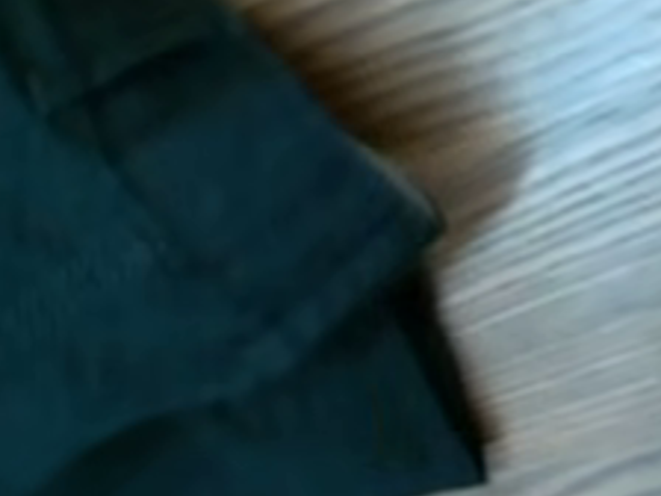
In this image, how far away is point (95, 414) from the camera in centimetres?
28.3

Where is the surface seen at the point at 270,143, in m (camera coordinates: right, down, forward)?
(-0.016, -0.028, 0.251)

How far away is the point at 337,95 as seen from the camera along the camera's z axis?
0.281 metres

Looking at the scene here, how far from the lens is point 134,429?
0.296 m

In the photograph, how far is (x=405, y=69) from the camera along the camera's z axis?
0.270 m

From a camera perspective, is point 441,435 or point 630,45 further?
point 441,435

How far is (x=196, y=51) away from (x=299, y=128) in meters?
0.040

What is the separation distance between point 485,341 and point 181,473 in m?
0.105

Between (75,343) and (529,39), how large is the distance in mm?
153

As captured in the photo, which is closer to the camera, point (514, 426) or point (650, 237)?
point (650, 237)

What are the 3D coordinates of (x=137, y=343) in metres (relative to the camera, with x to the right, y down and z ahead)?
(-0.054, 0.027, 0.273)

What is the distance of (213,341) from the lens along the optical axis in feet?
0.875

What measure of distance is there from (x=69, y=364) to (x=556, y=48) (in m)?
0.163

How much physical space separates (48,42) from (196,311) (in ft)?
0.277

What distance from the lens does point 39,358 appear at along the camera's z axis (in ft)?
0.924

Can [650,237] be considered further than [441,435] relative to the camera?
No

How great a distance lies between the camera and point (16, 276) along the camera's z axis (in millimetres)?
275

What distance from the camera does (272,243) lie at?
0.832 ft

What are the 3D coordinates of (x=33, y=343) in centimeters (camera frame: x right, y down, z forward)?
(-8.5, 2.7, 28.1)

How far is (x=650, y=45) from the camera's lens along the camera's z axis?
24.1 centimetres

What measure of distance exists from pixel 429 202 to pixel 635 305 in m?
0.061
